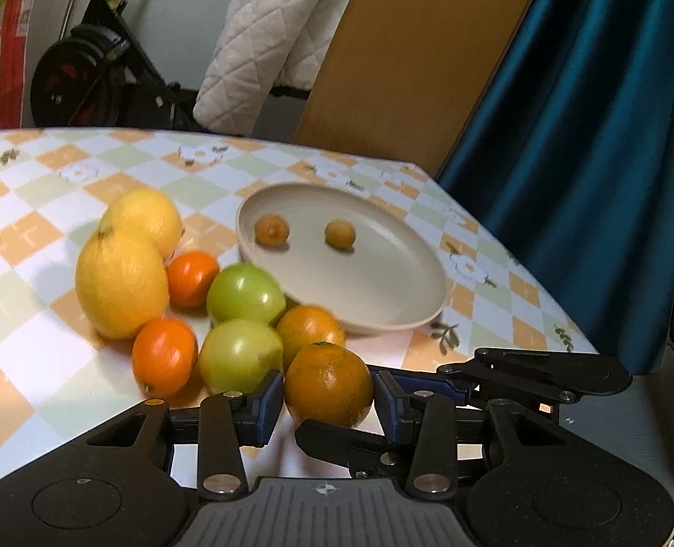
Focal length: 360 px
**Estimate the camera's range to the quilted white cover at [264, 43]. Give it in cm. Digits only.**
67.5

**Any idea how far the dark orange at [328, 384] is from the wooden board at [407, 62] (cm)? Digits only.**
66.1

**Work out which of the beige plate at [396, 305] and the teal curtain at [597, 162] is closer to the camera.**
beige plate

**Which of the dark orange at [328, 384] or the wooden board at [407, 62] is the shorter distance from the camera?**
dark orange

**How far apart are the quilted white cover at [264, 43] and the exercise bike at [92, 71] in real space, point to point (cm)? Digits only.**
66.0

**Determine the distance from the teal curtain at [597, 162] to point [414, 166]. Give it in cm. Digits only.**
37.3

**Please compute the straight-line distance between the beige plate at [396, 305] and point [30, 191]. Give it in cm. Digits only.**
37.1

